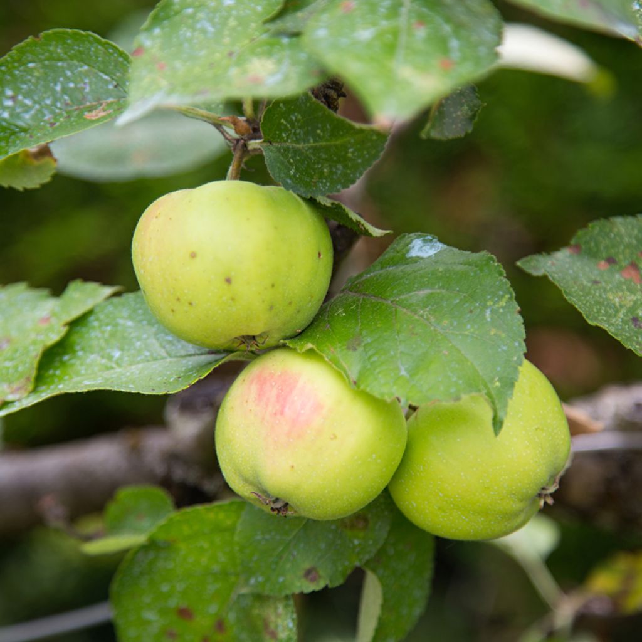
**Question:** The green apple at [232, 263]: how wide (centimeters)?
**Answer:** My estimate is 6.0 centimeters.

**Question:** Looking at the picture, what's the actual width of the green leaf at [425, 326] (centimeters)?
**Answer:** Looks like 5.0 centimeters.

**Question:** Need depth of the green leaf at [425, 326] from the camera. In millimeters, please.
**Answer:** About 320 millimeters.

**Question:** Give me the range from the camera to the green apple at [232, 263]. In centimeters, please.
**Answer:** The camera is 31.5 centimeters from the green apple at [232, 263].

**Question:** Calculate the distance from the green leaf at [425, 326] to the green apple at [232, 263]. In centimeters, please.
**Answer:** The distance is about 6.1 centimeters.

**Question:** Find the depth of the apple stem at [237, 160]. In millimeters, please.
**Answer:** It's about 349 millimeters away.

